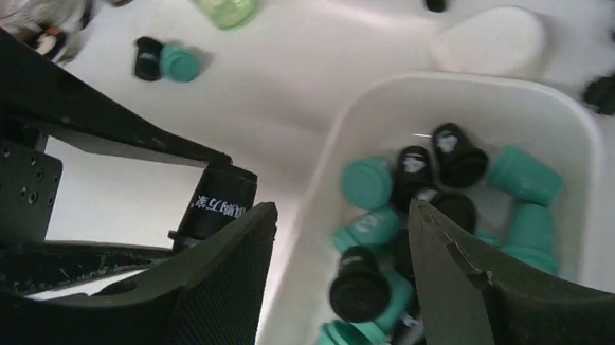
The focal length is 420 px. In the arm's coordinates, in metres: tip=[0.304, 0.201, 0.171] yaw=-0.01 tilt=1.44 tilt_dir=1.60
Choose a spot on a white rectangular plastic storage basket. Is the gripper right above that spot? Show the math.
White rectangular plastic storage basket: at (504, 112)
Spot straight below the gripper: (384, 288)
Error right in the picture ≈ 0.087 m
Error up in the picture ≈ 0.113 m
Picture right, in the arm's axes = (cos(yaw), sin(yaw)) = (cos(-0.01), sin(-0.01)) = (1.000, -0.010)
Picture up, in the arm's axes = (-sin(yaw), cos(yaw)) = (0.010, 1.000)
Move = error right × picture right + error up × picture up = 0.087 × (1.000, -0.010) + 0.113 × (0.010, 1.000) = (0.088, 0.112) m
Goal = tip + move = (0.304, 0.201) + (0.088, 0.112) = (0.392, 0.313) m
Distance to move = √(0.088² + 0.112²) = 0.142 m
Lined up (within 0.02 m)? 0.142 ≥ 0.02, so no
